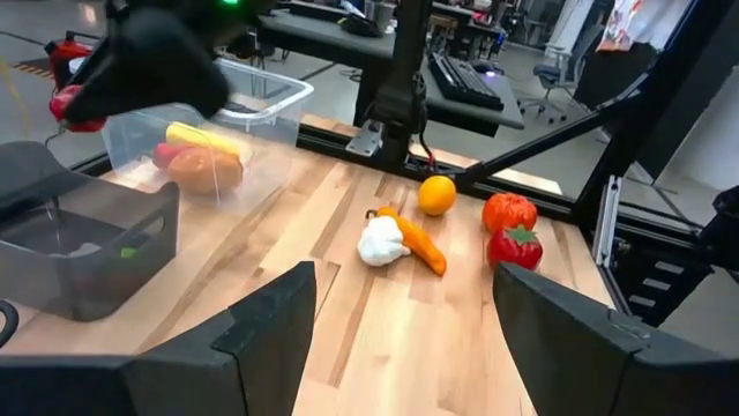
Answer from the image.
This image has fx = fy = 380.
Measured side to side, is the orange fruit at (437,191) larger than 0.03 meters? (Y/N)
Y
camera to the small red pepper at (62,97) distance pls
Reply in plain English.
From where the picture was taken, the small red pepper at (62,97) is about 0.255 meters away.
